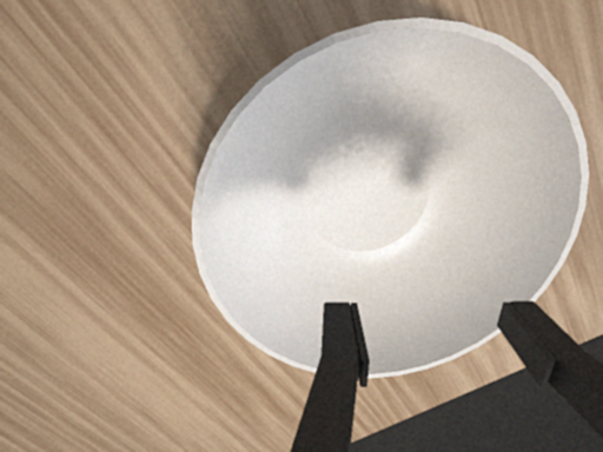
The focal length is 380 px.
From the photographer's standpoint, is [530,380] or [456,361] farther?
[530,380]

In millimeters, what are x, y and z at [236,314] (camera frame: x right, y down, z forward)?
(-32, 43, 185)

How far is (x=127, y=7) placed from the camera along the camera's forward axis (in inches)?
6.59

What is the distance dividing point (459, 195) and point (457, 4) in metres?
0.094

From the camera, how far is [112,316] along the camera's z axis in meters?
0.243

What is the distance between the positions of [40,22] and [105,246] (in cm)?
11.4

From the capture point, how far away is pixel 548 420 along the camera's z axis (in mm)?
1598

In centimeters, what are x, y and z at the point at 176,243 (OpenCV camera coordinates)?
(-7.3, 1.0, 22.2)

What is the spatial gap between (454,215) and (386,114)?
7.1 centimetres

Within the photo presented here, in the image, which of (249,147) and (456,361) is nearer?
(249,147)

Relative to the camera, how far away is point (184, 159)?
0.655 ft

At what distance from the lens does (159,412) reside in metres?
0.286

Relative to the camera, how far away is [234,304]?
7.34 inches

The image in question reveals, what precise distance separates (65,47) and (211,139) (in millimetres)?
75

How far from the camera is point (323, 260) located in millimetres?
227

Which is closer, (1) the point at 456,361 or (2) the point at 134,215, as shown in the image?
(2) the point at 134,215

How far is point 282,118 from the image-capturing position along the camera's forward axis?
0.563 ft

